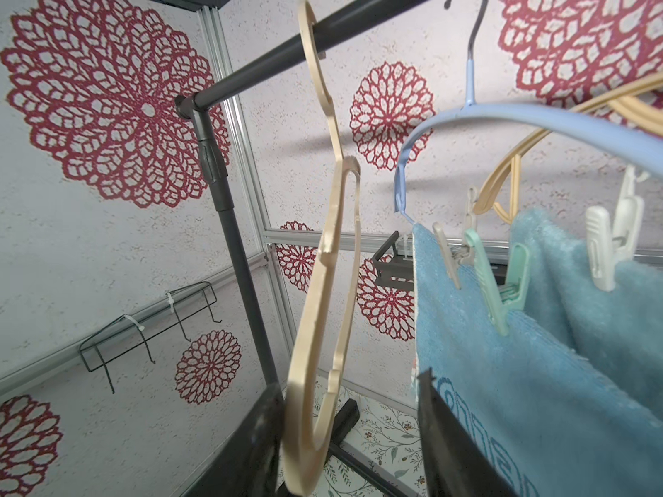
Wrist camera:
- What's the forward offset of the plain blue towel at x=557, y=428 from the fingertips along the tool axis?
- Roughly 37 millimeters ahead of the tips.
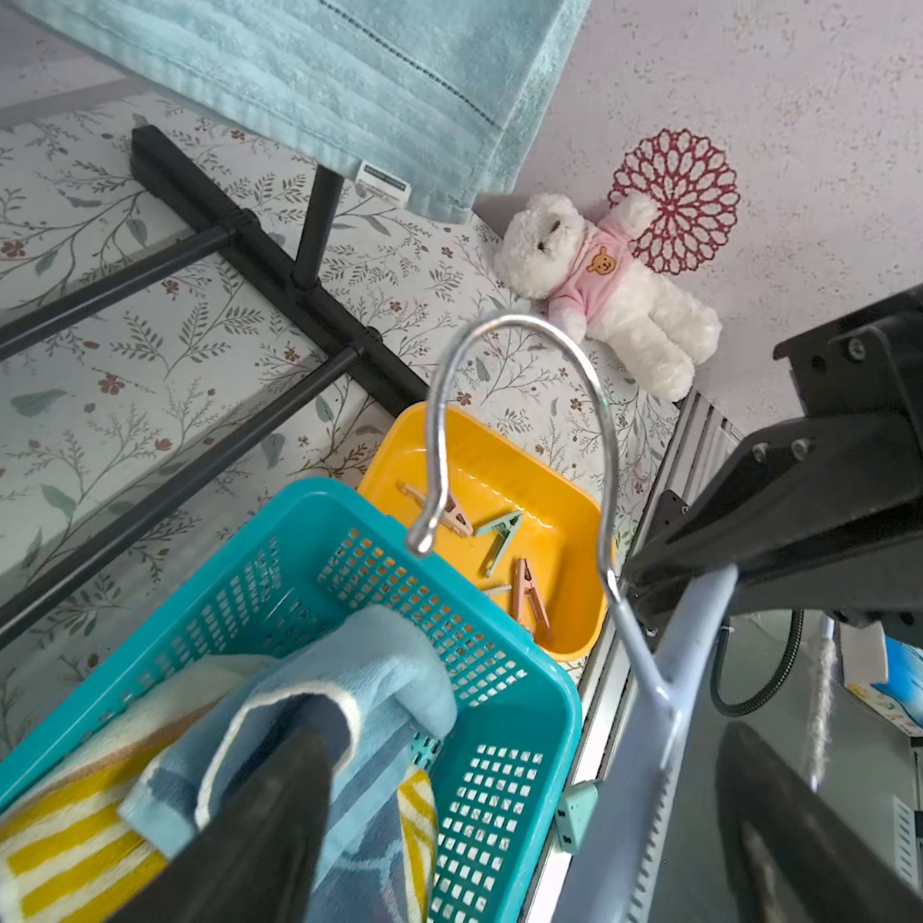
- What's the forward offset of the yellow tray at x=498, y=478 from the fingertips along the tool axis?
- Roughly 400 millimeters ahead of the tips.
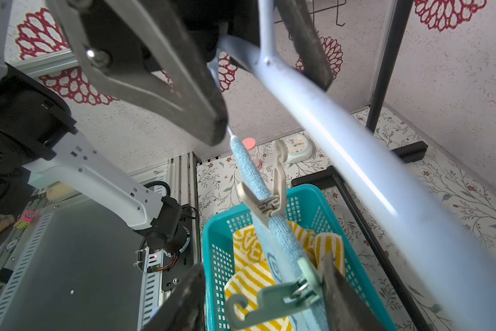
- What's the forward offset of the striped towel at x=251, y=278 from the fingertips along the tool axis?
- Roughly 197 millimeters ahead of the tips.
